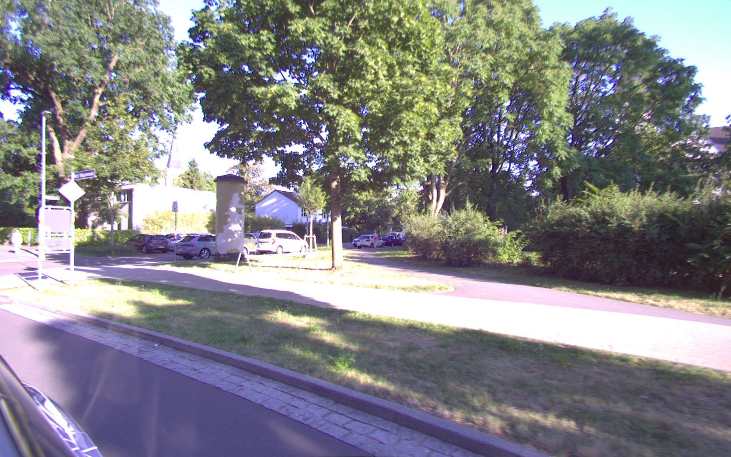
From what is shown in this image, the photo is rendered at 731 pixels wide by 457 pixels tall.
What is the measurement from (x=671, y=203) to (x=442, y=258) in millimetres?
7810

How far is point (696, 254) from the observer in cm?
893

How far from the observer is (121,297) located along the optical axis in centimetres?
898

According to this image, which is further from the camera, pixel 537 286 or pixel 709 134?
pixel 709 134

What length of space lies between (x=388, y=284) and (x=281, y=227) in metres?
40.4

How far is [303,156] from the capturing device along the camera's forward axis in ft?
46.1

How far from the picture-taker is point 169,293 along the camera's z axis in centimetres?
930

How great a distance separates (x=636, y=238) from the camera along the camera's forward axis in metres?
9.09

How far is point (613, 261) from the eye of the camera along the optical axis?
9613 mm

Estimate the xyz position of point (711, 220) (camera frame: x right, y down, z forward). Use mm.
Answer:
(8331, -156, 8998)

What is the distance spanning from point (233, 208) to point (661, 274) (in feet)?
55.2

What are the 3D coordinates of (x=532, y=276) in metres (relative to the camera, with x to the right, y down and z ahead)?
(5.62, 1.56, 12.40)

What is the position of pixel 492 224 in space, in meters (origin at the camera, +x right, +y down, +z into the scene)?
(5.21, -0.10, 14.99)

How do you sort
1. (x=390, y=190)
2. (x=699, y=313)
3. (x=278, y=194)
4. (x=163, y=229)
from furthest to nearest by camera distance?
(x=278, y=194), (x=163, y=229), (x=390, y=190), (x=699, y=313)

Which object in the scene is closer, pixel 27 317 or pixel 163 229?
pixel 27 317

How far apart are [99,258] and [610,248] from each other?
1116 inches

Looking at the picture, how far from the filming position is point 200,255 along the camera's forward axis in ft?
73.1

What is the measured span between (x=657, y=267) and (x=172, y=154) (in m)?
37.3

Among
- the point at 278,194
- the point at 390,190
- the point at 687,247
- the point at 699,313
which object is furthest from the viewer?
the point at 278,194

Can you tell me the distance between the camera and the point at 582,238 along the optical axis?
10988 millimetres

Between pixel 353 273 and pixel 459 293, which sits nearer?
pixel 459 293

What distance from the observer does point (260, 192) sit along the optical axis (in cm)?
7373

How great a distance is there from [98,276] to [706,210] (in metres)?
17.8
